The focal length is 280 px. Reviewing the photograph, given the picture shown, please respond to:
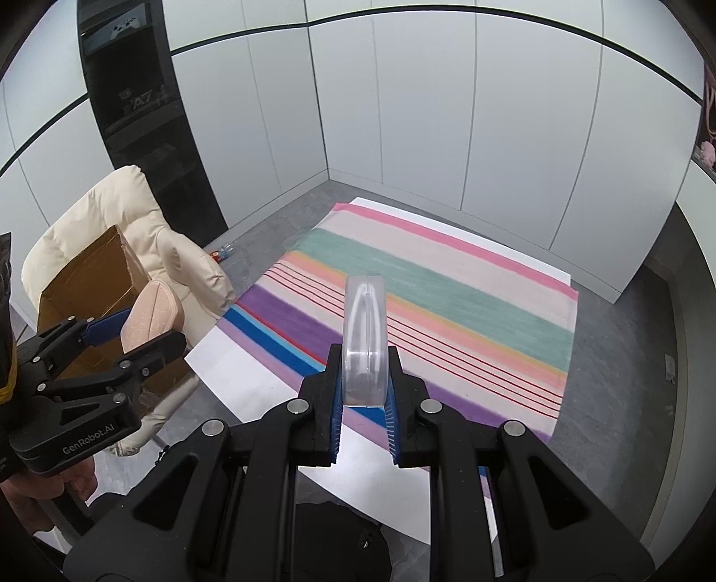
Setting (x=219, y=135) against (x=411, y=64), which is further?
(x=219, y=135)

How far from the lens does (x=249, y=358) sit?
15.72 inches

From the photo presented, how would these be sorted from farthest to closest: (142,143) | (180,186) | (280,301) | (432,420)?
(180,186), (142,143), (280,301), (432,420)

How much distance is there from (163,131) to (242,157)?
1.467 feet

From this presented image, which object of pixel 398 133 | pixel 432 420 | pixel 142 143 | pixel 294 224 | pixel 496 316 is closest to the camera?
pixel 432 420

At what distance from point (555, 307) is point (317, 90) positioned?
1536 millimetres

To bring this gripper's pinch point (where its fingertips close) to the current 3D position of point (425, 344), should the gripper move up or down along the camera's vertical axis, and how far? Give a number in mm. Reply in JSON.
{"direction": "down", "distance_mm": 57}

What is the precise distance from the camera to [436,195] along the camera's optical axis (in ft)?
4.201

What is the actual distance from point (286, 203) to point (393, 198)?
2.038ft

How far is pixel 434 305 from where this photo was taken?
0.443 metres

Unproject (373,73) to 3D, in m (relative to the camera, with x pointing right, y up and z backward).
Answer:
(0.069, 0.971, -1.011)

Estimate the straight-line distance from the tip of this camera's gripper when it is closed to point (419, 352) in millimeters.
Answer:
280

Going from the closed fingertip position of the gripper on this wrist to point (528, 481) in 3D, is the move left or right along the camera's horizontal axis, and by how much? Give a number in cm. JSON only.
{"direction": "right", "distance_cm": 3.7}

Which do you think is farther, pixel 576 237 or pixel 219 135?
pixel 219 135

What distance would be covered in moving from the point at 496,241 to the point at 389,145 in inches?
27.97

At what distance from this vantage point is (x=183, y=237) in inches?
20.56

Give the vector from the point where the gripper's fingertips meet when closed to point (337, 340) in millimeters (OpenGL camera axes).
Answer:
(-34, -52, -283)

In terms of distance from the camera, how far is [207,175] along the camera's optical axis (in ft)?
3.528

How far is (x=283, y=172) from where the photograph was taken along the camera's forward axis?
1418 millimetres

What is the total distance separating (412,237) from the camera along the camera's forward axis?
558mm

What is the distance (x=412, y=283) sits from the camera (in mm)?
478

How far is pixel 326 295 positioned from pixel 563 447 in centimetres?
87.3

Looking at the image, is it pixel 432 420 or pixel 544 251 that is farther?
pixel 544 251

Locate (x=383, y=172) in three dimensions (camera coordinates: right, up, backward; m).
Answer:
(0.131, 0.593, -1.406)

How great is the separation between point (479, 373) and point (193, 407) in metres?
0.952

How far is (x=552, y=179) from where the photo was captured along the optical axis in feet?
2.701

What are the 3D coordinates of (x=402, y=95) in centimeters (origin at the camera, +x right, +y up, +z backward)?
(19.2, 83.4, -101.7)
